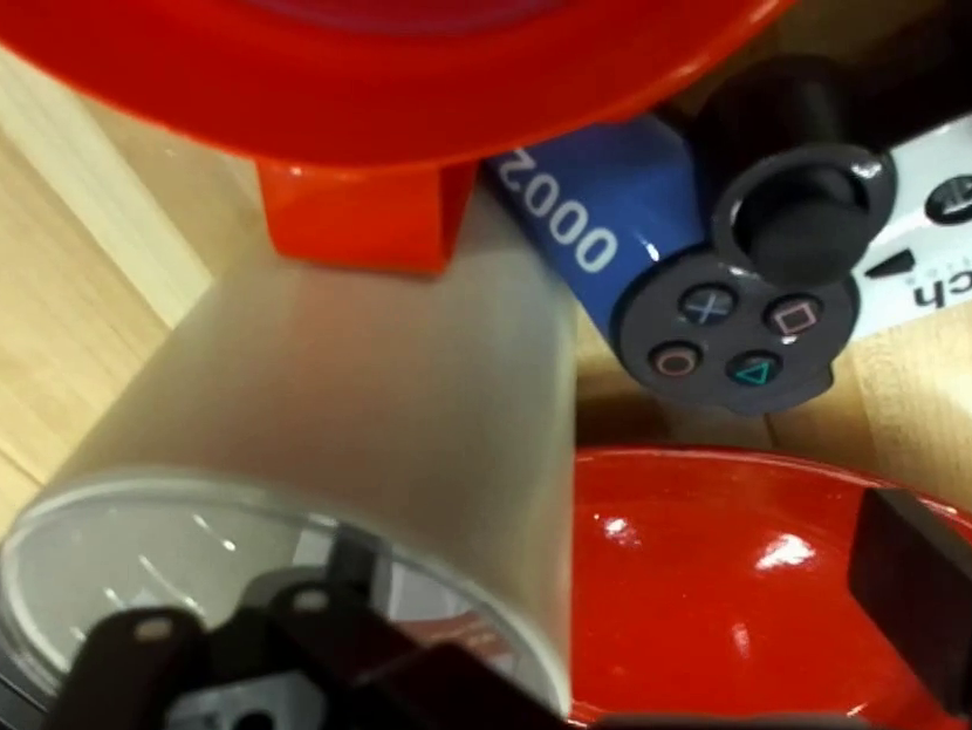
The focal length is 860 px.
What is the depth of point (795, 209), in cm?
14.1
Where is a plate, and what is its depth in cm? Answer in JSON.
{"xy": [699, 608], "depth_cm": 30.7}
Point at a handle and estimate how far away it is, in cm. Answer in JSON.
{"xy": [364, 216], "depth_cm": 14.2}
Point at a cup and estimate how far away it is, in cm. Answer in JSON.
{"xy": [372, 387], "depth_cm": 13.3}
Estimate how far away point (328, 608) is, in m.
0.112
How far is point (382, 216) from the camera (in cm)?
14.2
